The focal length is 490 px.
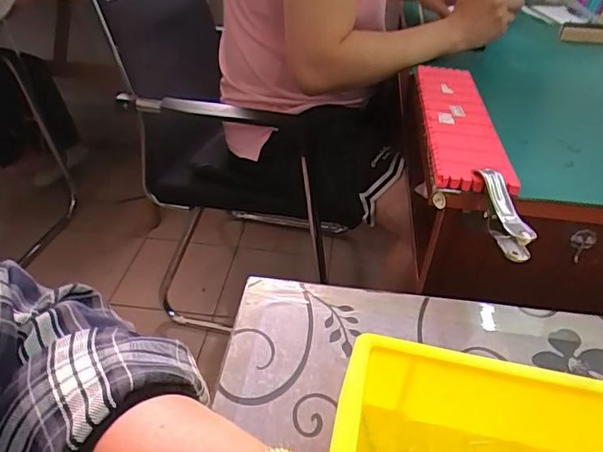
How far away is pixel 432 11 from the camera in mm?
917

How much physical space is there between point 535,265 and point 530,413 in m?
0.246

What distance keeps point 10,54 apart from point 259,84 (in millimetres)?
1015

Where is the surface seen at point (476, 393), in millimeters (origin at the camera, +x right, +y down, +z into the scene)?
(122, 117, 343)

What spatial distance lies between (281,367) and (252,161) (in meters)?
0.706

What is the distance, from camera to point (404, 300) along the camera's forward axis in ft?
1.557

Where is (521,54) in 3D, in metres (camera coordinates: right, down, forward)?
(0.405, -0.316, 0.906)

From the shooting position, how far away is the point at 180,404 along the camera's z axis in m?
0.229

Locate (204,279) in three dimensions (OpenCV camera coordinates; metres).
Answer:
(-0.303, 0.167, 1.538)

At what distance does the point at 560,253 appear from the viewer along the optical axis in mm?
539

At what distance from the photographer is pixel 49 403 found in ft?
0.760

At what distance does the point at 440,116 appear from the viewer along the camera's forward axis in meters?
0.586

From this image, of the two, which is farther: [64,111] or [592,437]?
[64,111]

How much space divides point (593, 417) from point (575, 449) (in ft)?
0.117

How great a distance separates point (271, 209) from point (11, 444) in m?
0.913

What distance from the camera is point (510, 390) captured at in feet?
1.104

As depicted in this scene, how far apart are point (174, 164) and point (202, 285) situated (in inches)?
19.42

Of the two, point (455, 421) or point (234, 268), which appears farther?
point (234, 268)

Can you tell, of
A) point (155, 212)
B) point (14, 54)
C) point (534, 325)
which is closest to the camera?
point (534, 325)

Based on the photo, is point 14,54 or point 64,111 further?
point 64,111

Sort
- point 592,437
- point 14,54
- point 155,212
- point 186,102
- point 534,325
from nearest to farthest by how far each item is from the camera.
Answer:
point 592,437 → point 534,325 → point 186,102 → point 14,54 → point 155,212

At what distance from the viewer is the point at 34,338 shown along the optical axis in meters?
0.264

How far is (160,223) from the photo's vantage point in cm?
178.9
